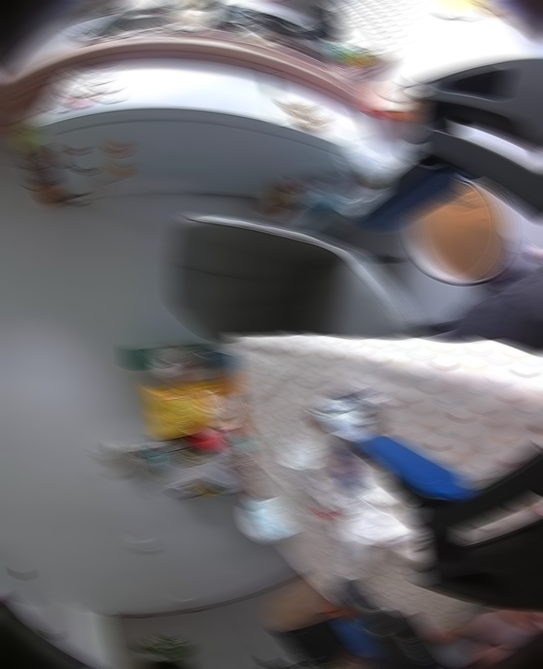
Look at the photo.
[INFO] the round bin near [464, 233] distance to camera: 58.9 cm
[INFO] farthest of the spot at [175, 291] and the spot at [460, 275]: the spot at [175, 291]
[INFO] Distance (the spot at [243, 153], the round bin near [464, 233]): 86.4 cm
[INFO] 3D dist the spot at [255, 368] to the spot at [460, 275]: 58.7 cm
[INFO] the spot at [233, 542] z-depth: 116.8 cm
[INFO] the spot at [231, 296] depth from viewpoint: 85.2 cm
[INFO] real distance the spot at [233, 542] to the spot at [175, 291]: 145.5 cm
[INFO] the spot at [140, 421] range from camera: 97.9 cm
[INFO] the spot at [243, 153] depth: 84.1 cm
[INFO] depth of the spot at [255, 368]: 62.1 cm
